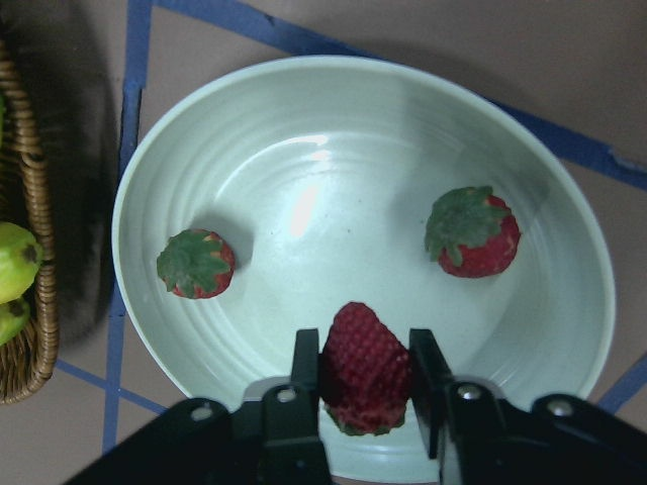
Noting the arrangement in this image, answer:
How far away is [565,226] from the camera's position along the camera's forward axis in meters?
0.15

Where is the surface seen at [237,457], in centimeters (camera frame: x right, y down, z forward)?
(-2.0, 4.7, 10.2)

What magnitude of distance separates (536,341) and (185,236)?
14.6cm

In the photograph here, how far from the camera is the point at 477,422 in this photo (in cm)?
9.8

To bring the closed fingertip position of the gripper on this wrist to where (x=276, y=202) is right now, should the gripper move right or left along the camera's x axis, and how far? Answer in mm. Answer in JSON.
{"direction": "left", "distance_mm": 33}

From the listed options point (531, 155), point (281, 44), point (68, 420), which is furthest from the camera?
point (68, 420)

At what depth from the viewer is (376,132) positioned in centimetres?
16.3

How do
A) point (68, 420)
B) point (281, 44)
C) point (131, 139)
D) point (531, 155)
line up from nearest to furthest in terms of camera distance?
1. point (531, 155)
2. point (281, 44)
3. point (131, 139)
4. point (68, 420)

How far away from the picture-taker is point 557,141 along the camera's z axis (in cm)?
16.0

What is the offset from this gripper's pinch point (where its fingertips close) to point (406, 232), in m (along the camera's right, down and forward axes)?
(0.018, -0.042, 0.024)

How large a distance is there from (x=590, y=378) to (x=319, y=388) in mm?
104

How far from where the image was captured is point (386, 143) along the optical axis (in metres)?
0.17

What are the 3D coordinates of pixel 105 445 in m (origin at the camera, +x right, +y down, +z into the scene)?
(-0.159, 0.144, 0.332)

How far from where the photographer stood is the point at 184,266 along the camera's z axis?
0.19m

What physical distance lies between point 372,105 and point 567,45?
0.204ft

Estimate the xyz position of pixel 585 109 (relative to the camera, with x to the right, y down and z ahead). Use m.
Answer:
(0.083, -0.043, 0.153)

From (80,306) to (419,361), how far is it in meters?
0.21

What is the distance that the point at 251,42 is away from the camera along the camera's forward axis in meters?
0.17

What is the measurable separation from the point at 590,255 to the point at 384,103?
84 millimetres

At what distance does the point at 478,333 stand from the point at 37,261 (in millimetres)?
176

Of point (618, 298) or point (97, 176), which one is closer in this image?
point (618, 298)

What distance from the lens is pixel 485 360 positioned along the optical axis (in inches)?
7.84

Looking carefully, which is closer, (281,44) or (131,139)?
(281,44)

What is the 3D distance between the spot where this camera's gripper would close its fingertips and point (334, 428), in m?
0.10

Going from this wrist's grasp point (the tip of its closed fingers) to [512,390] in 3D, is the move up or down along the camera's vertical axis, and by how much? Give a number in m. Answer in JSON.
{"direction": "down", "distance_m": 0.024}

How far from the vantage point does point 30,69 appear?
0.19 meters

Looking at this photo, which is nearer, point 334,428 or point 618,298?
point 618,298
